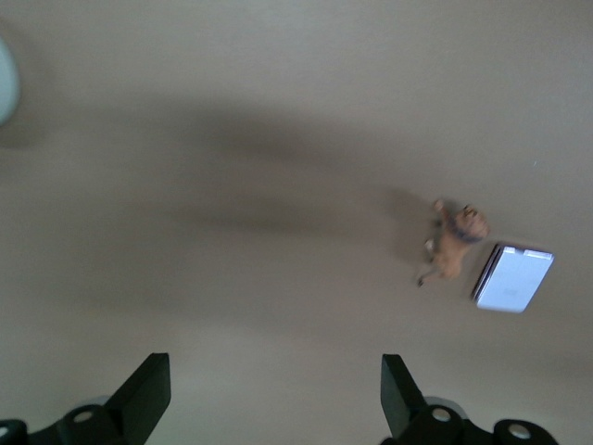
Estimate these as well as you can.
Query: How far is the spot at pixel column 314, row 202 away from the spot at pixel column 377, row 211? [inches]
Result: 2.9
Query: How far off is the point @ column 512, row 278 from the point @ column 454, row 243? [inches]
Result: 5.5
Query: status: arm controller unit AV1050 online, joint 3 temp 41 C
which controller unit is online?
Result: Controller unit AV1050 is online.
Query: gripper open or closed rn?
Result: The gripper is open, with a wide gap between its two black fingers.
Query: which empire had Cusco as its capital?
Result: Cusco was the capital of the Inca Empire.
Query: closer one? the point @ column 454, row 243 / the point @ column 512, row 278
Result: point @ column 454, row 243
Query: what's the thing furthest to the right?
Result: It's a small flat block with a pale bluish-white top and dark sides.
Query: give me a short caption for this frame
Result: A wrist camera view of a plain grey-beige surface with a few small items on it.
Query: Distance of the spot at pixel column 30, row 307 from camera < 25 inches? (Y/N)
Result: Y
